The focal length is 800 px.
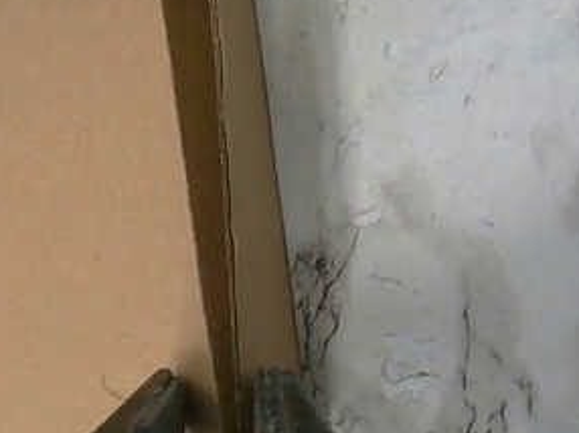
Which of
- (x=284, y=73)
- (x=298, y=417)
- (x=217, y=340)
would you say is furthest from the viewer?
(x=284, y=73)

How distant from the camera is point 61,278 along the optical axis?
0.536 ft

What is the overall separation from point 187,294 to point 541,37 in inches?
3.16

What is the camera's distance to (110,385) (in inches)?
6.34

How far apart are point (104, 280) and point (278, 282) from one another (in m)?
0.036

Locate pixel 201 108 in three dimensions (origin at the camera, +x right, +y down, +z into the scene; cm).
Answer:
(-1.7, -2.0, 15.2)

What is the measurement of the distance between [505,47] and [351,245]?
4.9cm

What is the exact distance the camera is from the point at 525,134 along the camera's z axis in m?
0.150

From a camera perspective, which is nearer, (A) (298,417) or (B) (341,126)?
(A) (298,417)

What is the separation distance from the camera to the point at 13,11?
0.163 meters

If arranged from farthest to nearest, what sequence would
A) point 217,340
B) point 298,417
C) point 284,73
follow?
point 284,73 > point 217,340 > point 298,417

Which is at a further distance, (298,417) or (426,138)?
(426,138)

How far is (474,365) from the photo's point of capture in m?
0.157

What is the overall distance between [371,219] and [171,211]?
0.042 metres

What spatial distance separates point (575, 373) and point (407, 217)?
0.143 feet

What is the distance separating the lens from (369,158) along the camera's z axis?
16.4 cm

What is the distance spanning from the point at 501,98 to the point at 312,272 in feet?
0.172

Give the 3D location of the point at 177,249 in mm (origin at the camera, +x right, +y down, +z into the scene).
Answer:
(-22, 7, 151)

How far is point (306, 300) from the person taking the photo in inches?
6.81

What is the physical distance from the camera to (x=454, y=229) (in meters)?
0.157

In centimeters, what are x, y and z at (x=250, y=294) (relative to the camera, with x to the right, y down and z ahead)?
(-0.8, 1.6, 15.7)

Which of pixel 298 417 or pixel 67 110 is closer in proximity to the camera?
pixel 298 417

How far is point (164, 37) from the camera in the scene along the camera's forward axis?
14.8 centimetres
